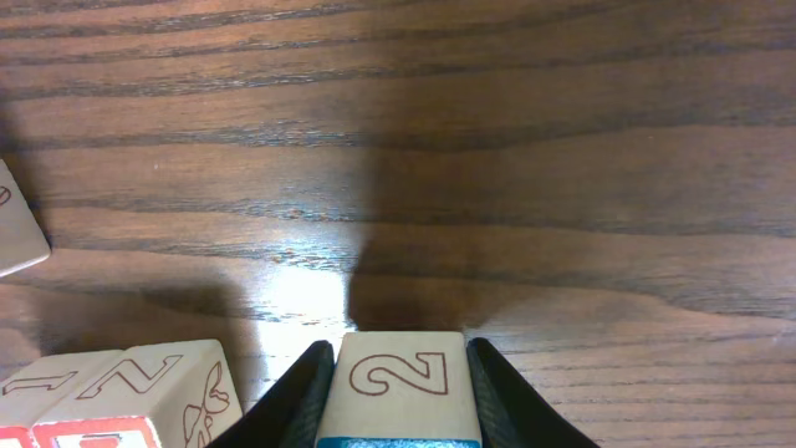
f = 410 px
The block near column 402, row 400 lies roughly 0.7 in from the fingertips.
